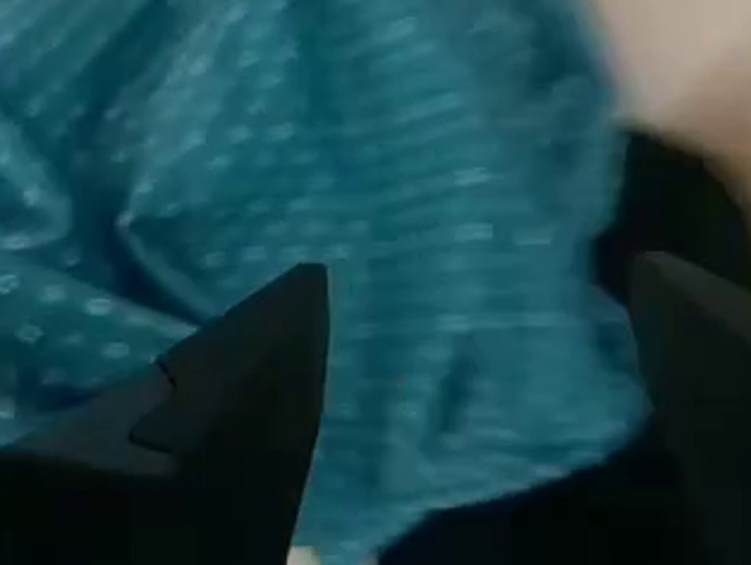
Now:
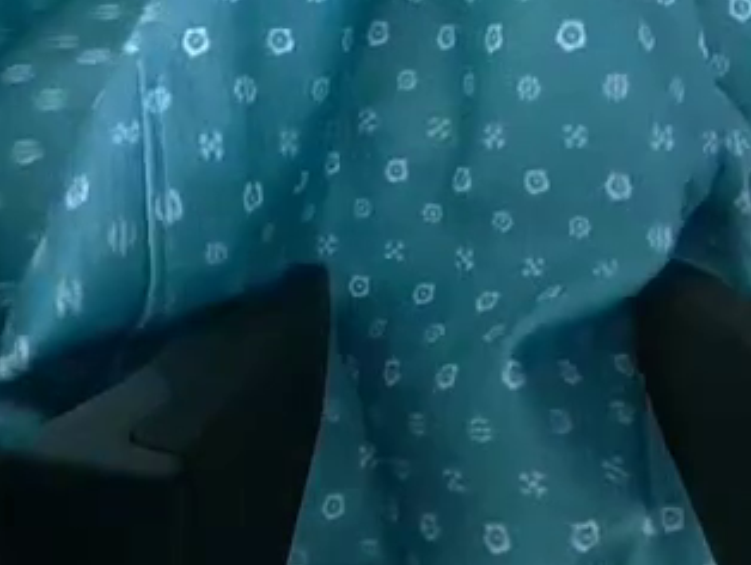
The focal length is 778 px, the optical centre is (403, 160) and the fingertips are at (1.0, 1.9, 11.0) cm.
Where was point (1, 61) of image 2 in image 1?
[103, 106]
